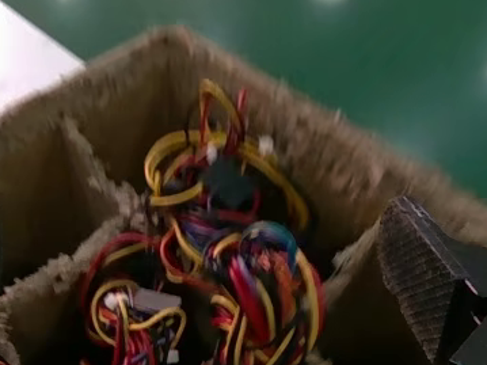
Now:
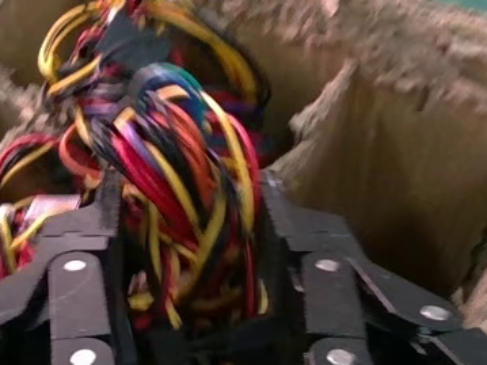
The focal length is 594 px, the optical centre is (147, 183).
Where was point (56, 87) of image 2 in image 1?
[161, 201]
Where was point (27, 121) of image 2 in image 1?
[124, 216]
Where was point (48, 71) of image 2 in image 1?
[155, 185]
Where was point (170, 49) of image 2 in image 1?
[253, 188]
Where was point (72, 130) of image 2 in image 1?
[169, 238]
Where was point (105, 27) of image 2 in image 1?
[205, 161]
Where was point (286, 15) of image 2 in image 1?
[338, 170]
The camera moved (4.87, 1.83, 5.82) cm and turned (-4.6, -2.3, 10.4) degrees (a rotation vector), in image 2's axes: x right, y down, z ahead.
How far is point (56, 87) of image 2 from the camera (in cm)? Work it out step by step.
Match in image 1: (161, 201)
Lens distortion: small
With the camera's turn undone = (161, 201) rotated by (4.6, 2.3, -10.4) degrees = (184, 149)
Disparity in x = 184 - 56 = 128 px
Pixels from centre = 184 - 147 = 37 px
Depth = (focal length * move right - pixels from centre * move ahead) / disparity = (594 * 4.87 - 37 * 5.82) / 128 = (2892.78 - 215.34) / 128 = 2677.44 / 128 = 20.9 cm
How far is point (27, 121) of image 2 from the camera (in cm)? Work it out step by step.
Match in image 1: (124, 216)
Lens distortion: small
With the camera's turn undone = (124, 216) rotated by (4.6, 2.3, -10.4) degrees = (150, 170)
Disparity in x = 150 - 27 = 123 px
Pixels from centre = 150 - 147 = 3 px
Depth = (focal length * move right - pixels from centre * move ahead) / disparity = (594 * 4.87 - 3 * 5.82) / 123 = (2892.78 - 17.46) / 123 = 2875.32 / 123 = 23.4 cm
